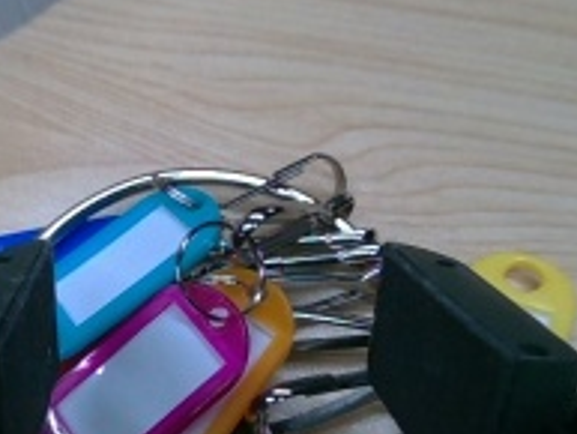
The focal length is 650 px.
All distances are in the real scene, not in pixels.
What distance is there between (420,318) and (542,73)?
11.3 centimetres

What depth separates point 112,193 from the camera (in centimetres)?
13.9

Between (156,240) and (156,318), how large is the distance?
0.02 m

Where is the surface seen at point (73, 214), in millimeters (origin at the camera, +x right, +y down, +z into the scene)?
(-46, -1, 134)

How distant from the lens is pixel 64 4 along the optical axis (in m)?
0.18

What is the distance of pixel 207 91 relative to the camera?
16.9 cm

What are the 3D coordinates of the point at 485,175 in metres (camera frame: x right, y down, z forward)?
(0.044, -0.009, 0.161)

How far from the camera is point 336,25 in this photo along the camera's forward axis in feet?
0.61

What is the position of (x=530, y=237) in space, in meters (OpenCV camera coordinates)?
(0.051, 0.005, 0.153)

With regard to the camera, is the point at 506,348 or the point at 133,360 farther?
the point at 133,360

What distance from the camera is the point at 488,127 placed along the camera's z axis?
0.17 meters

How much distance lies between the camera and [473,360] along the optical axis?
7.9cm

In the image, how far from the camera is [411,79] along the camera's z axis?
0.580 feet

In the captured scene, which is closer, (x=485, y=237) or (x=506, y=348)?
(x=506, y=348)

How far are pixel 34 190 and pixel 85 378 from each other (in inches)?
2.32

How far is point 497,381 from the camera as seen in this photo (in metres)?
0.07

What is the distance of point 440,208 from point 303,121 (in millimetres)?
39

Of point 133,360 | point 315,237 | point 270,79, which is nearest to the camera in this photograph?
point 133,360

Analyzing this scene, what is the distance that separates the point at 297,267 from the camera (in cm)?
13.9

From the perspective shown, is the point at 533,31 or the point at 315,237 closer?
the point at 315,237

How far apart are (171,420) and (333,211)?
0.205ft

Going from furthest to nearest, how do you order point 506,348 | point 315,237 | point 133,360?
point 315,237, point 133,360, point 506,348
